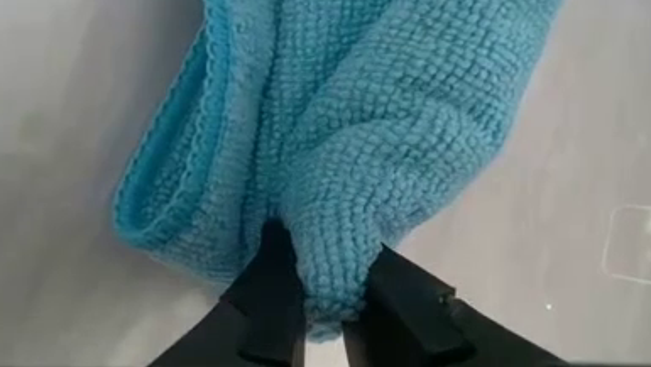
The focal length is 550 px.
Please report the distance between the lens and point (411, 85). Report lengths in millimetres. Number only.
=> 96
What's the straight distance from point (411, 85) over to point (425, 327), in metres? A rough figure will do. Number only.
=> 0.04
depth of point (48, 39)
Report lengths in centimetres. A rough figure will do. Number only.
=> 9
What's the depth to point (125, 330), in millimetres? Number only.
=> 104
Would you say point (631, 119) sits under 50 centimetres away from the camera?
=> Yes
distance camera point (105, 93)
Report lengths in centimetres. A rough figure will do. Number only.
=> 10
